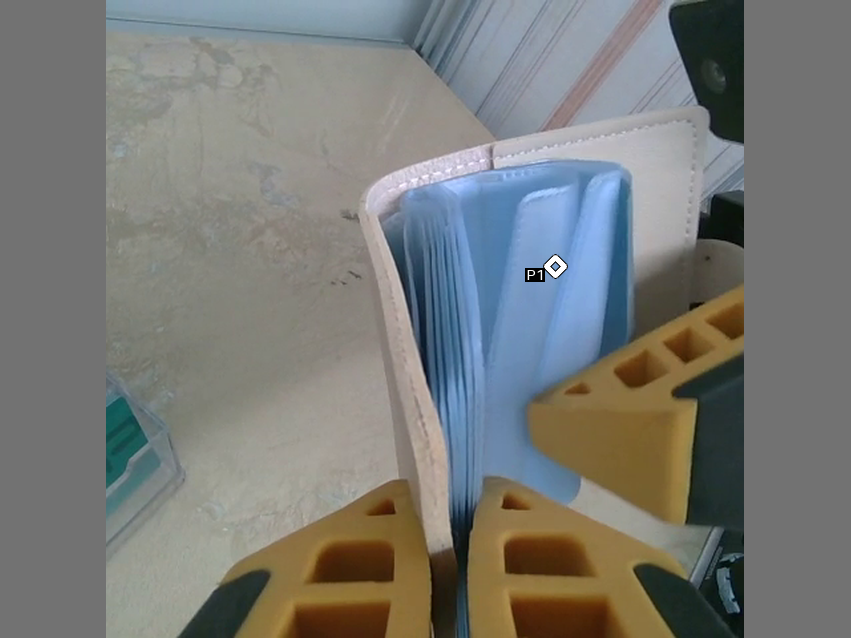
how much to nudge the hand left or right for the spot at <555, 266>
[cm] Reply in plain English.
It comes to 2.2 cm to the right.
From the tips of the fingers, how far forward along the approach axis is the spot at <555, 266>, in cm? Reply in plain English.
The spot at <555, 266>: 2.9 cm.
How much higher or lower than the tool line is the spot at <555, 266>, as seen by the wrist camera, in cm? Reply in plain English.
Roughly 3.5 cm up.
